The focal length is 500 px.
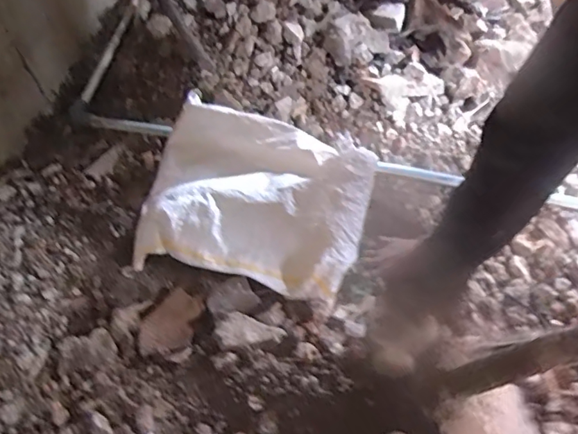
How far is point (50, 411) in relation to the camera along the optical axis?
829mm

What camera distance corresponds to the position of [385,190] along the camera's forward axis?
106.6cm

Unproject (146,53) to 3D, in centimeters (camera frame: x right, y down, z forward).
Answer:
(-33.8, -38.8, 119.1)

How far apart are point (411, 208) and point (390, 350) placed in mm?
363

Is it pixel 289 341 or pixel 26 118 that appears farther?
pixel 26 118

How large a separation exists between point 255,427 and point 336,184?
0.438 metres

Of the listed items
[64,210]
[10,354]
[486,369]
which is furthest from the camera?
[64,210]

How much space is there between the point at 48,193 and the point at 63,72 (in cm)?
34.2

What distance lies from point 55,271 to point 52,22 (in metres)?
0.614

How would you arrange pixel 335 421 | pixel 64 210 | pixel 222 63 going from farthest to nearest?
pixel 222 63 → pixel 64 210 → pixel 335 421

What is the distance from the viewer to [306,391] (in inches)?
31.03

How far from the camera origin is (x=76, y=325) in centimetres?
92.8

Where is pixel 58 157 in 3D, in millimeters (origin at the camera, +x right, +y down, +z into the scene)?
(-525, -135, 1141)

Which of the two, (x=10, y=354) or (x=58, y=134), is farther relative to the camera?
(x=58, y=134)

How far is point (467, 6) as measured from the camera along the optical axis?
1.288 m

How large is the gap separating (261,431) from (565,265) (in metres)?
0.652

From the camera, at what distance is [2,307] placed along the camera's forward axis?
923 mm

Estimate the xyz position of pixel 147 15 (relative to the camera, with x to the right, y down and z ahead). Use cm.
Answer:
(-34.9, -49.7, 123.9)

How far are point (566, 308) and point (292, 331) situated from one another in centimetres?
51.1

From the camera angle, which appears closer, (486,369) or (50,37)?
(486,369)

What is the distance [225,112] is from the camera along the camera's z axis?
1.051m

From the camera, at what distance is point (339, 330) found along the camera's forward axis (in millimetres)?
862

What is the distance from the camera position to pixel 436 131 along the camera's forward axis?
1.144m
